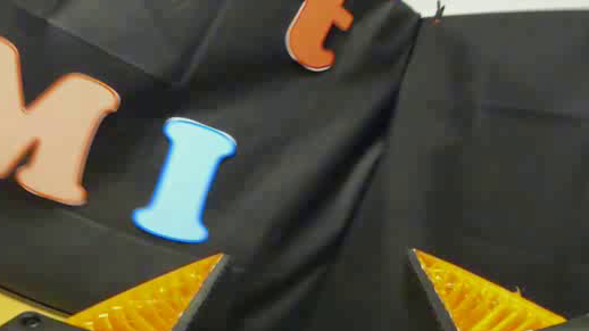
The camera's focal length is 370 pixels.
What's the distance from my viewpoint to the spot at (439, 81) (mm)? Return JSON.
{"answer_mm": 1002}

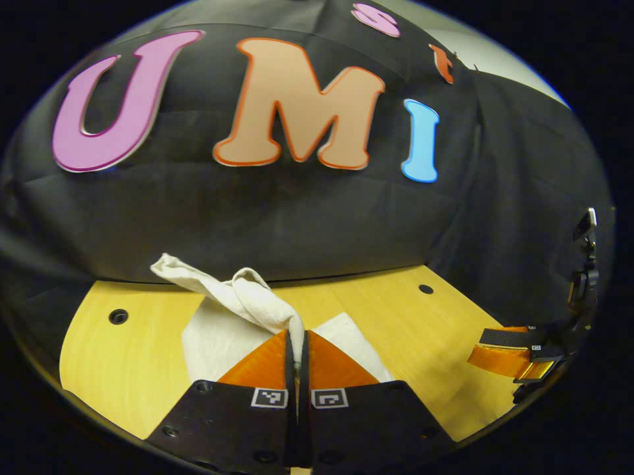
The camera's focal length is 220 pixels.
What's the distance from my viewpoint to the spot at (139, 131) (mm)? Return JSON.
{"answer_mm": 193}

